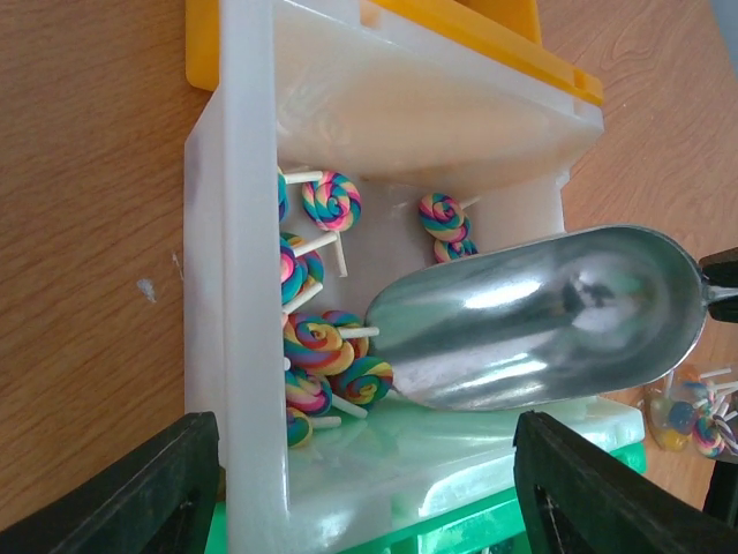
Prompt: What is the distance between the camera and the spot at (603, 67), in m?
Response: The depth is 0.348m.

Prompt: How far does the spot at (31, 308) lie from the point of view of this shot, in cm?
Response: Roughly 12.6cm.

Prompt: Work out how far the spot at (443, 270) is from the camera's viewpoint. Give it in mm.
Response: About 165mm.

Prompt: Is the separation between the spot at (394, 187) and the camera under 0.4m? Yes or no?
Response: Yes.

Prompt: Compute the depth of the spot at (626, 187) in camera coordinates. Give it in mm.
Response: I'd say 342mm.

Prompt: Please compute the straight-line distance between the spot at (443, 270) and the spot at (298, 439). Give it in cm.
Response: Just about 7.7cm.

